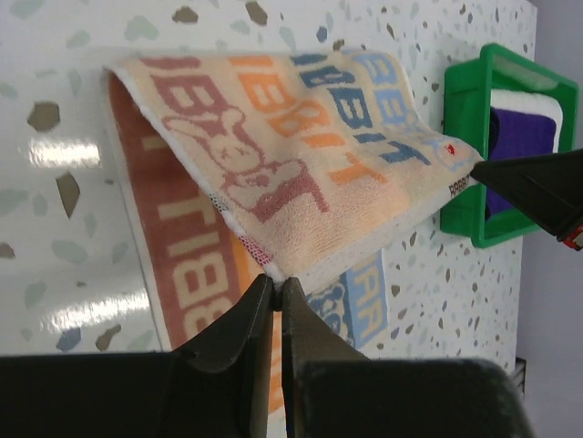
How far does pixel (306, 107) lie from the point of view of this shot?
11 inches.

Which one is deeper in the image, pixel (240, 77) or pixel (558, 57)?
Pixel (558, 57).

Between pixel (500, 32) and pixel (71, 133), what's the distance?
24 inches.

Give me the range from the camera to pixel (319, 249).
7 inches.

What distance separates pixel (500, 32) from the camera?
22 inches.

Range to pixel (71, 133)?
8 inches.

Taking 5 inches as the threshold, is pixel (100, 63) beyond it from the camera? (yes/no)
Yes.

